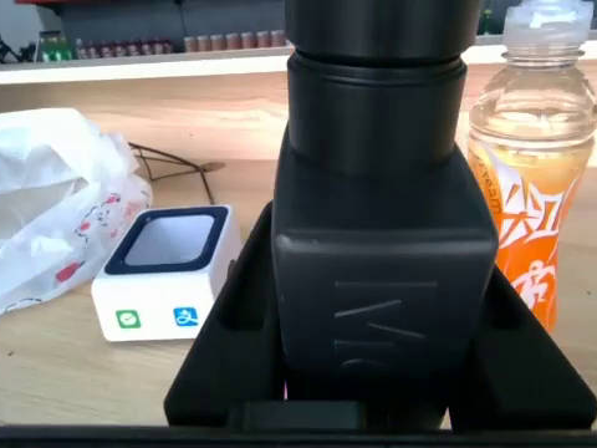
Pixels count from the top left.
Operator: is the black pump bottle at (379, 237) behind the surface at (223, 88) depth-wise
(1) No
(2) Yes
Robot: 1
Operator: Of the surface at (250, 364) and the surface at (76, 265), which is a longer way from the camera?
(1) the surface at (250, 364)
(2) the surface at (76, 265)
Robot: 2
Operator: The surface at (396, 228) is how far from the camera?
(1) 6.1 centimetres
(2) 13.0 centimetres
(3) 2.9 centimetres
Robot: 1
Operator: Compute the depth of the surface at (10, 117) in camera coordinates.
(1) 27.9 centimetres
(2) 110.9 centimetres
(3) 221.0 centimetres
(4) 55.6 centimetres
Robot: 4
Operator: How much more distant than the surface at (370, 126) is the surface at (129, 28)?
(1) 193.1 centimetres
(2) 340.3 centimetres
(3) 109.5 centimetres
Robot: 1
Operator: If you measured straight from the black pump bottle at (379, 237) to the surface at (223, 88) with a ruler, what would you get?
(1) 65.6 centimetres
(2) 33.2 centimetres
Robot: 1
